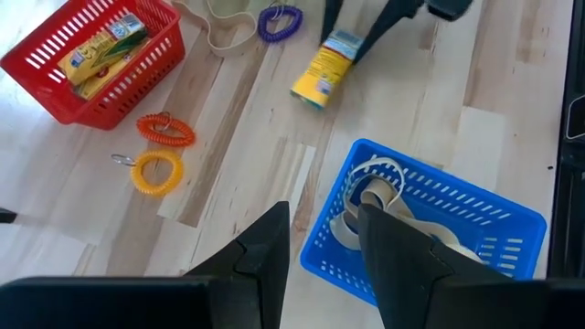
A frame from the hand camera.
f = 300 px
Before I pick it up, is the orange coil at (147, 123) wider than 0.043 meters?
No
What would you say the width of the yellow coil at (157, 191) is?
0.052 meters
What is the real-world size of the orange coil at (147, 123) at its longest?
0.064 meters
